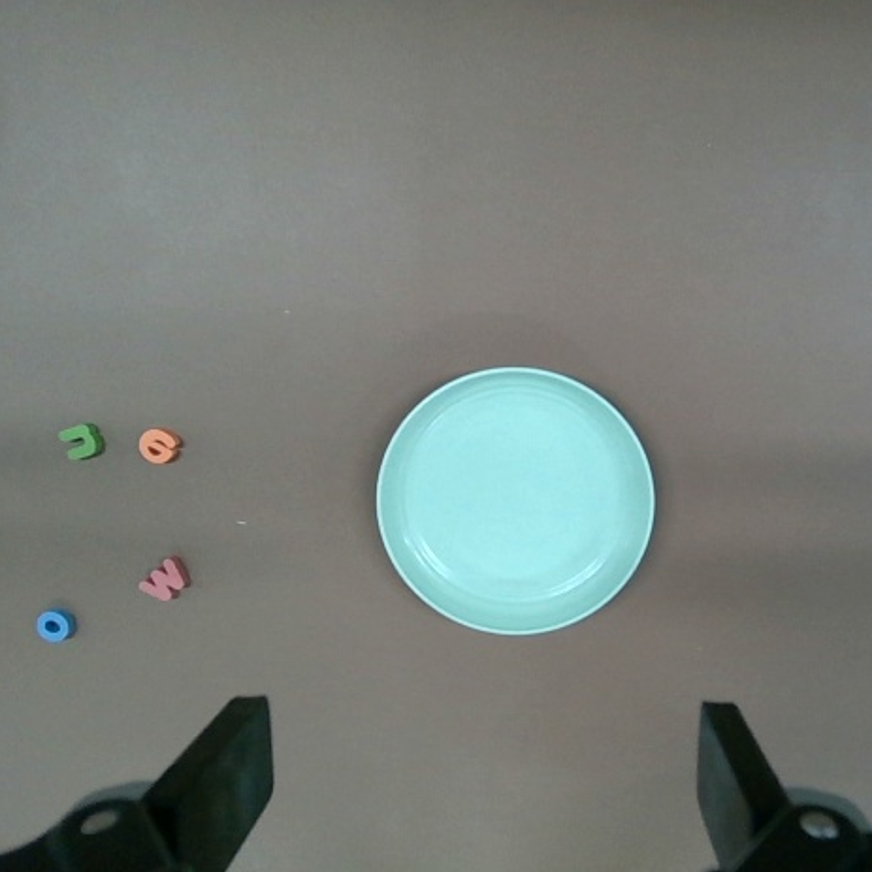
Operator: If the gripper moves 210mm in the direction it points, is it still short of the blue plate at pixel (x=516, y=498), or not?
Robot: Yes.
